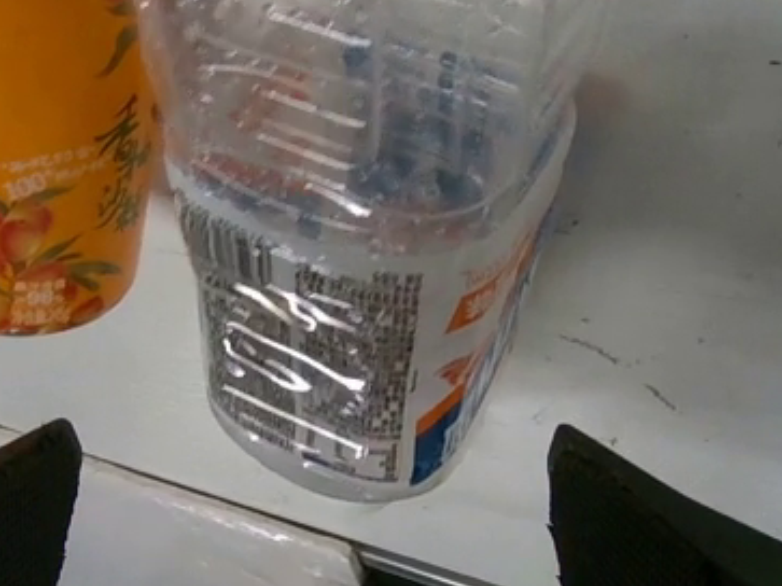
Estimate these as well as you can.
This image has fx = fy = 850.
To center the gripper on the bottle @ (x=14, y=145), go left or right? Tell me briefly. To center on the bottle @ (x=14, y=145), the arm must translate left.
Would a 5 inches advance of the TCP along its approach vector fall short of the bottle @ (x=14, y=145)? No.
